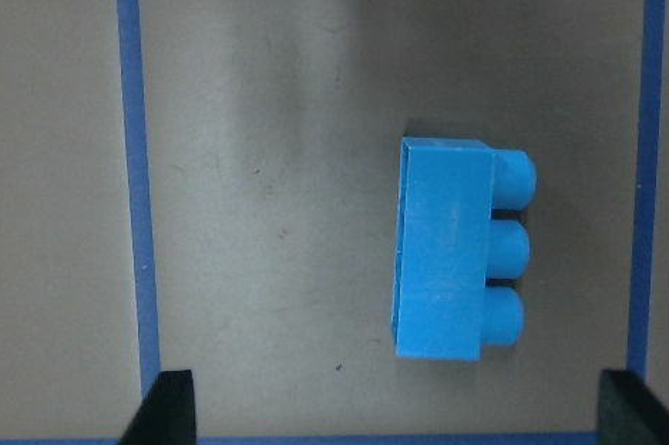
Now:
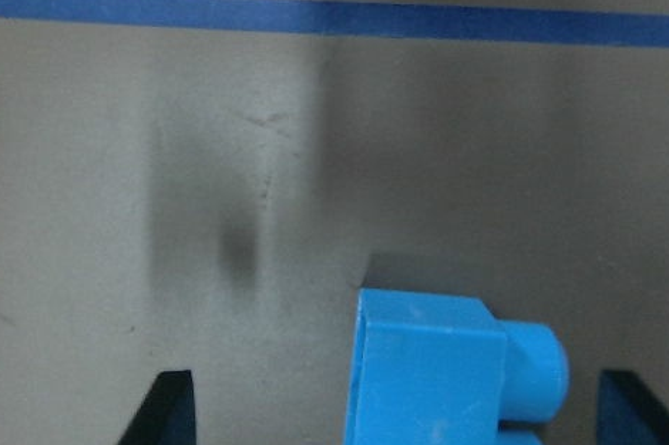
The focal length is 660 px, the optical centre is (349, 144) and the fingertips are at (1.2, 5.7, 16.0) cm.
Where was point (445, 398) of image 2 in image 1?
[458, 190]
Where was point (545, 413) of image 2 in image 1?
[522, 202]
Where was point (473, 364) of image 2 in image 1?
[474, 169]
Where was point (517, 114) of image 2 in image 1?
[499, 16]
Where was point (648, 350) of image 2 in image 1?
[591, 169]
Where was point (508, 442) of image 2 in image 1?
[499, 223]
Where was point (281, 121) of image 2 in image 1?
[345, 30]
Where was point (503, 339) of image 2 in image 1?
[491, 153]
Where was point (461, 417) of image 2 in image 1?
[469, 202]
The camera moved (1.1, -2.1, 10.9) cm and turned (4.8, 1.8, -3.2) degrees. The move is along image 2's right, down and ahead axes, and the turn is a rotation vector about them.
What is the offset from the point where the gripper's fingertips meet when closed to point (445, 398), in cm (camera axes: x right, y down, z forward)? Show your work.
Match in image 1: (458, 190)
Lens distortion: small
Without the rotation = (458, 190) rotated by (-4.8, -1.8, 3.2) degrees = (433, 251)
Parallax in y = 251 − 398 = -147 px
Pixels from centre = 251 − 144 = 107 px
Depth = (focal length × move down − pixels from centre × move ahead) / parallax = (660 × (-2.1) − 107 × 10.9) / (-147) = (-1386 − 1166.3) / (-147) = -2552.3 / (-147) = 17.4 cm
Right of the camera = (x − centre x) × depth / focal length = (445 − 349) × 17.4 / 660 = 2.5 cm
Down from the camera = (y − centre y) × depth / focal length = (398 − 144) × 17.4 / 660 = 6.7 cm
From the fingertips = (right, down, depth) − fingertips = (2.5, 6.7, 17.4) − (1.2, 5.7, 16.0) = (1.3, 1.0, 1.4) cm
Would the fingertips close on that exact spot? maybe
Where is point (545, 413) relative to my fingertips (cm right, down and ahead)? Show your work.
Match in image 1: (522, 202)
Lens distortion: small
Without the rotation = (522, 202) rotated by (-4.8, -1.8, 3.2) degrees = (497, 267)
Parallax in y = 267 − 413 = -146 px
Pixels from centre = 267 − 144 = 123 px
Depth = (focal length × move down − pixels from centre × move ahead) / parallax = (660 × (-2.1) − 123 × 10.9) / (-146) = (-1386 − 1340.7) / (-146) = -2726.7 / (-146) = 18.7 cm
Right of the camera = (x − centre x) × depth / focal length = (545 − 349) × 18.7 / 660 = 5.6 cm
Down from the camera = (y − centre y) × depth / focal length = (413 − 144) × 18.7 / 660 = 7.6 cm
From the fingertips = (right, down, depth) − fingertips = (5.6, 7.6, 18.7) − (1.2, 5.7, 16.0) = (4.4, 1.9, 2.7) cm
Would the fingertips close on that exact spot? no
